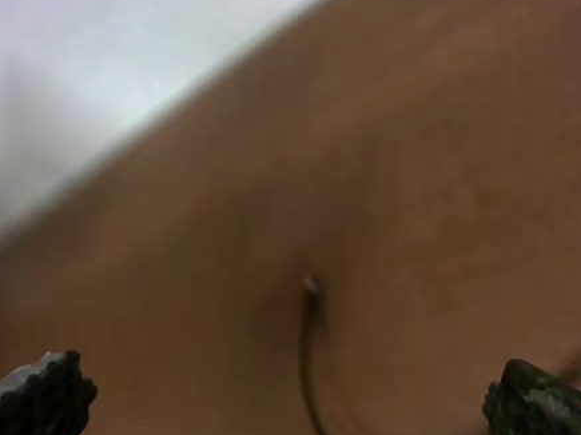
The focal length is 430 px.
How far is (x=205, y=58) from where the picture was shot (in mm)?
448

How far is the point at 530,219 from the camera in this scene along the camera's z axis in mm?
262

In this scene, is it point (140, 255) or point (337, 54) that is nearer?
point (337, 54)

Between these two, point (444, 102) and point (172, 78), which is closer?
point (444, 102)

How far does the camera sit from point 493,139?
0.288 meters

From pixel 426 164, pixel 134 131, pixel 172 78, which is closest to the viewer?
pixel 426 164

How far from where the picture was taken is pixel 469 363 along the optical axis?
262mm

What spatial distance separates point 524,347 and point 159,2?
1.284 ft

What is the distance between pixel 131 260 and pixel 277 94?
0.248 m

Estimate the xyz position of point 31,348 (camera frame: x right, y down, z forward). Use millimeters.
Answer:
(-346, 176, 576)

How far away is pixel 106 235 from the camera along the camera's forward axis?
0.538 meters

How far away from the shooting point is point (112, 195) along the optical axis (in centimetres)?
55.3

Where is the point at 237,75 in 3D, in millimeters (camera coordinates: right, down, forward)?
(-57, -152, 465)

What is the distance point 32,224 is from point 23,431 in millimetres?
688

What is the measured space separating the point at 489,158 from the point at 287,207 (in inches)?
6.51

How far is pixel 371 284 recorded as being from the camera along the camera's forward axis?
0.313 m

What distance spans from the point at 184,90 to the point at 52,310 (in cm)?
34.0

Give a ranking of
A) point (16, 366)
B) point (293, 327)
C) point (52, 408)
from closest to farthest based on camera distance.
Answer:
point (52, 408)
point (293, 327)
point (16, 366)

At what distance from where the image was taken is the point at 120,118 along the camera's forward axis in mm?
502

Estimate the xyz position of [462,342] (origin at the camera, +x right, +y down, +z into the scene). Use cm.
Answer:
(10.7, 7.8, 26.7)

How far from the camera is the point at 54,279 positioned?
587 mm

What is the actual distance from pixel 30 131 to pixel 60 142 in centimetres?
3.4
